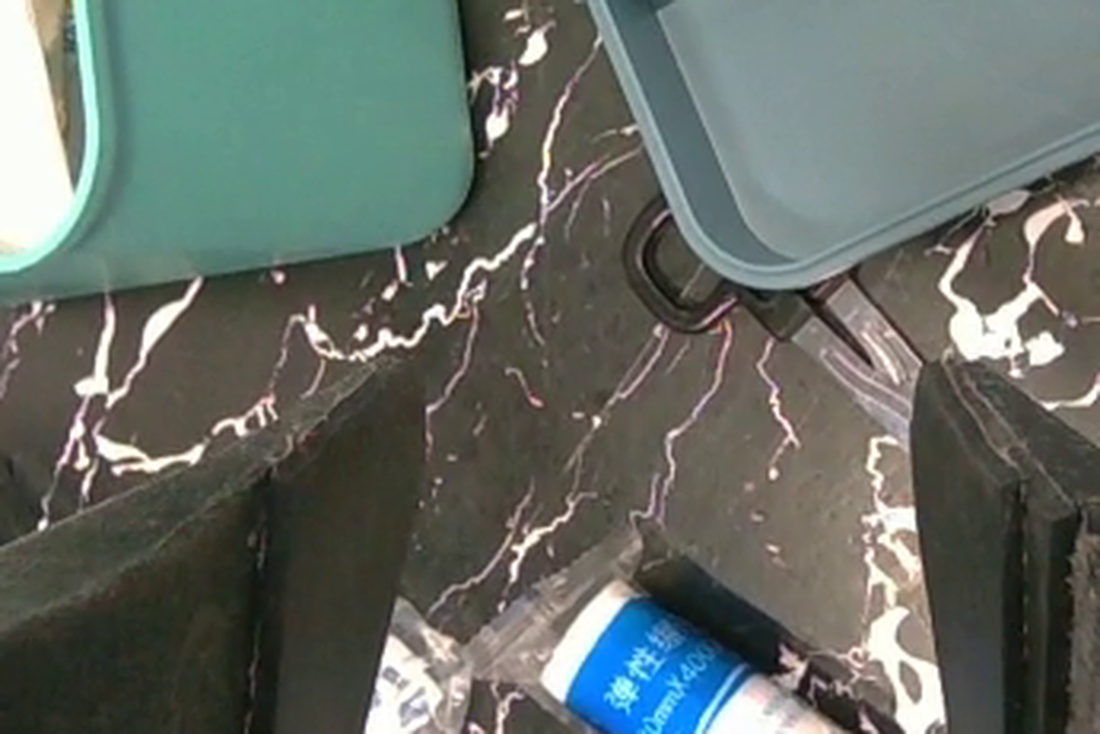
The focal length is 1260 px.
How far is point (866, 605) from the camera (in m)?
0.286
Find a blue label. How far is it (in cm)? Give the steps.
Pixel: (656, 681)
Edges: (596, 648), (710, 723)
Size in the image = √((710 − 596)² + (723 − 648)²) = 136 px
Physical size ≈ 3.0 cm
Distance = focal length × physical size / size in the image = 1260 × 3.0 / 136 = 27.8 cm
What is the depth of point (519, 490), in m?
0.321
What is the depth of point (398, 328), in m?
0.334
